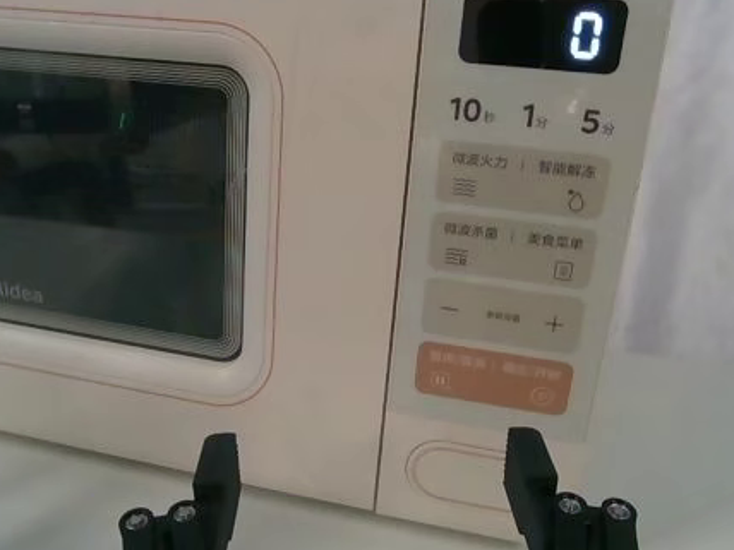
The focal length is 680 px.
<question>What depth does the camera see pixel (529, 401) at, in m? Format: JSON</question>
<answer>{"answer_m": 0.270}</answer>
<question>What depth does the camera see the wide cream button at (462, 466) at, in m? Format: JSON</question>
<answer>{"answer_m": 0.286}</answer>
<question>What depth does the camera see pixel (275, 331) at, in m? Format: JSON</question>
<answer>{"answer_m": 0.283}</answer>
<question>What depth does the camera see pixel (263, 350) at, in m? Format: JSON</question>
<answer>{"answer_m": 0.287}</answer>
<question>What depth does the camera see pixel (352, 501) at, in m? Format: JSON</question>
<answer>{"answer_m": 0.303}</answer>
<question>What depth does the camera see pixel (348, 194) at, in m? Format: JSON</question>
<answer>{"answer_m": 0.256}</answer>
